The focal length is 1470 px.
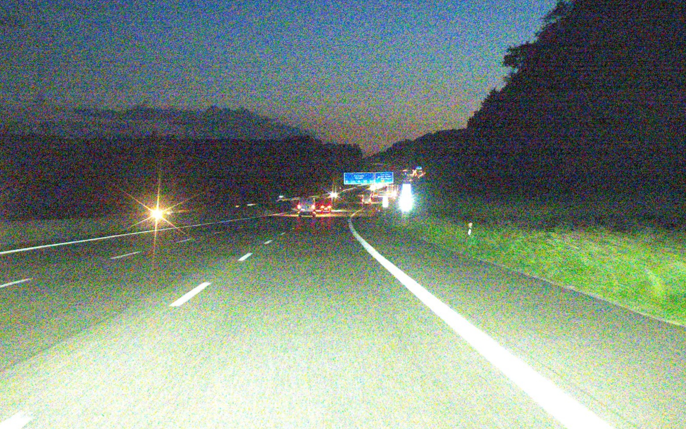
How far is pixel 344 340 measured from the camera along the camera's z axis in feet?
54.5

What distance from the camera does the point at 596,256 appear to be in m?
28.3

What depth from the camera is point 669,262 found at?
22075 mm

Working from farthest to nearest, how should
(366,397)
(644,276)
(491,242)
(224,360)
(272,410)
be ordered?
(491,242) → (644,276) → (224,360) → (366,397) → (272,410)

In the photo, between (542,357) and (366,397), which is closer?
(366,397)

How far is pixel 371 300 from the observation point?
77.2 feet

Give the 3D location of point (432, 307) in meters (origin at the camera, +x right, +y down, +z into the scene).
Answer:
(1.33, 1.37, 21.96)

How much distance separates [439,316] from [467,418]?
9.64 metres

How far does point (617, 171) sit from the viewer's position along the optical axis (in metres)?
56.4

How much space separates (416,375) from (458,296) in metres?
11.3

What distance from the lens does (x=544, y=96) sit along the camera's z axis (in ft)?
251

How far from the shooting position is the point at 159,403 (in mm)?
11289

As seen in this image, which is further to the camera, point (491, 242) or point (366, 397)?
point (491, 242)

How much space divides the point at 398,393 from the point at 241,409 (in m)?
1.55

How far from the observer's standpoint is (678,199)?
1691 inches

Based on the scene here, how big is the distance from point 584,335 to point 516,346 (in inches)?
71.4

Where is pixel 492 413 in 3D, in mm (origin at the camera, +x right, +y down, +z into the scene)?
(1113, 1467, 10953)

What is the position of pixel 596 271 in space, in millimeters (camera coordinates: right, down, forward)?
(4804, 1073, 27910)

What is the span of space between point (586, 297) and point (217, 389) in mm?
13711

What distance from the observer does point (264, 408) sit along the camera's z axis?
11.1 m

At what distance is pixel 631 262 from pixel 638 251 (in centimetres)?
27

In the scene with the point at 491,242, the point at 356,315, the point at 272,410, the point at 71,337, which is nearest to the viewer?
the point at 272,410

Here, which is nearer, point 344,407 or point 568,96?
point 344,407
